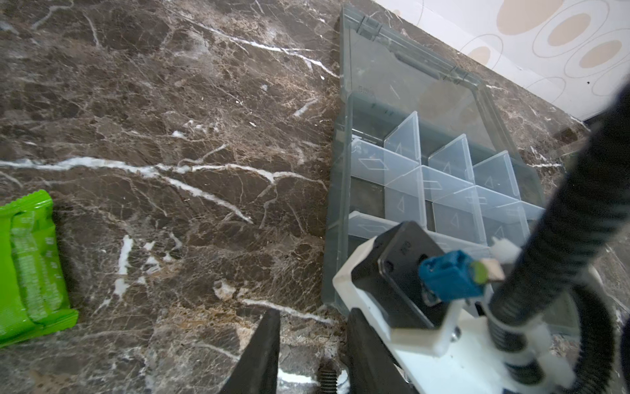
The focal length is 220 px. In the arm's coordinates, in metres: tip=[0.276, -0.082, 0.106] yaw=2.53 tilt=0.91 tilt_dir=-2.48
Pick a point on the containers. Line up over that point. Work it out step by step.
Containers: pixel (439, 191)
Spot straight below the gripper: (267, 310)
Gap right in the picture ≈ 0.187 m
Gap up in the picture ≈ 0.113 m
Picture right, in the arm's axes = (cos(yaw), sin(yaw)) = (cos(2.53), sin(2.53)) = (-0.819, 0.574)
Picture up, in the arm's axes = (-sin(yaw), cos(yaw)) = (-0.574, -0.819)
Move = gap right × picture right + gap up × picture up = 0.187 × (-0.819, 0.574) + 0.113 × (-0.574, -0.819) = (-0.218, 0.015) m
New position = tip + move = (0.276, -0.082) + (-0.218, 0.015) = (0.058, -0.067) m
Length of the move = √((-0.218)² + 0.015²) = 0.219 m
Lined up already (within 0.02 m)? 0.219 ≥ 0.02, so no
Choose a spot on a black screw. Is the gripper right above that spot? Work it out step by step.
Black screw: pixel (326, 377)
Spot straight below the gripper: (267, 310)
Gap right in the picture ≈ 0.049 m
Gap up in the picture ≈ -0.046 m
Picture right, in the arm's axes = (cos(yaw), sin(yaw)) = (cos(2.53), sin(2.53)) = (-0.819, 0.574)
Picture up, in the arm's axes = (-sin(yaw), cos(yaw)) = (-0.574, -0.819)
Move = gap right × picture right + gap up × picture up = 0.049 × (-0.819, 0.574) + (-0.046) × (-0.574, -0.819) = (-0.014, 0.066) m
New position = tip + move = (0.276, -0.082) + (-0.014, 0.066) = (0.262, -0.016) m
Length of the move = √((-0.014)² + 0.066²) = 0.067 m
Lined up (within 0.02 m)? 0.067 ≥ 0.02, so no
